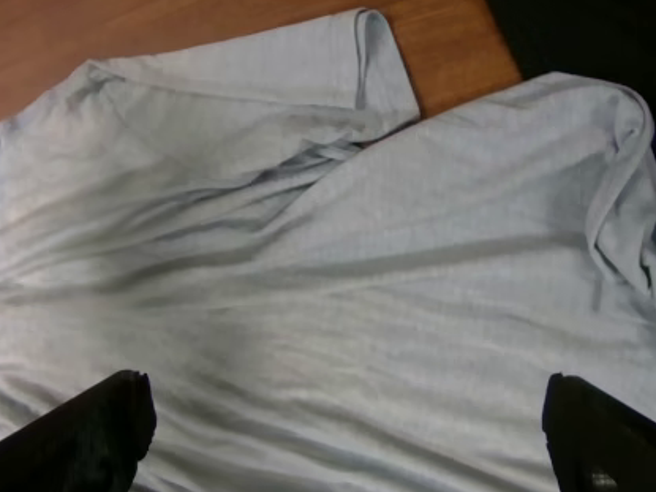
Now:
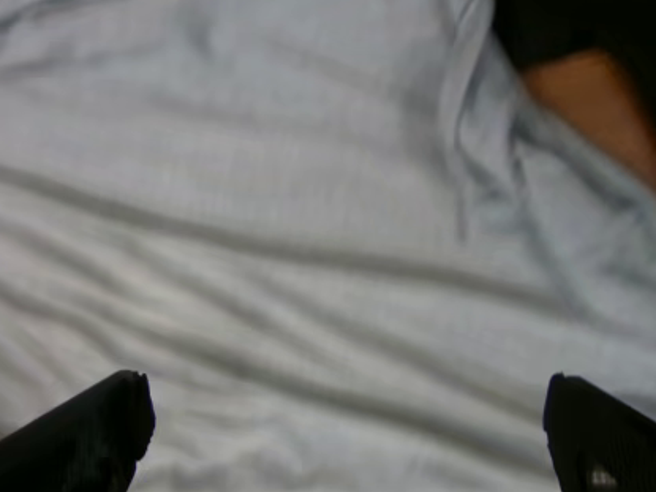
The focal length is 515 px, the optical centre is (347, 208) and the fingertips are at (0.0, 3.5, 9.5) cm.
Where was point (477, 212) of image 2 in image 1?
[609, 293]
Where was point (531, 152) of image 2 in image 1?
out of view
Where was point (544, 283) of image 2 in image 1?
out of view
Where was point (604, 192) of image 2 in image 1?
out of view
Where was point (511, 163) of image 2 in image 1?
[642, 268]
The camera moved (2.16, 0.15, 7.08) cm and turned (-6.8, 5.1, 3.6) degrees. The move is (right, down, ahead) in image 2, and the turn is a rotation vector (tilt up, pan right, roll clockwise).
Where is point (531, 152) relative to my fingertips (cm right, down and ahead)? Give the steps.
Same point in image 1: out of view, so can't triangulate
Estimated depth: about 25.1 cm
Right of the camera = (x - centre x) * depth / focal length = (531 - 347) * 25.1 / 515 = 9.0 cm
Down from the camera = (y - centre y) * depth / focal length = (152 - 208) * 25.1 / 515 = -2.7 cm
From the fingertips = (right, down, depth) - fingertips = (9.0, -2.7, 25.1) - (0.0, 3.5, 9.5) = (9.0, -6.2, 15.6) cm
Between the fingers? no
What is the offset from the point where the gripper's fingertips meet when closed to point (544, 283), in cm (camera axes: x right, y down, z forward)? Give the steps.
Same point in image 1: out of view, so can't triangulate
Estimated depth: about 25.5 cm
Right of the camera = (x - centre x) * depth / focal length = (544 - 347) * 25.5 / 515 = 9.8 cm
Down from the camera = (y - centre y) * depth / focal length = (283 - 208) * 25.5 / 515 = 3.7 cm
From the fingertips = (right, down, depth) - fingertips = (9.8, 3.7, 25.5) - (0.0, 3.5, 9.5) = (9.8, 0.2, 16.0) cm
Between the fingers? no
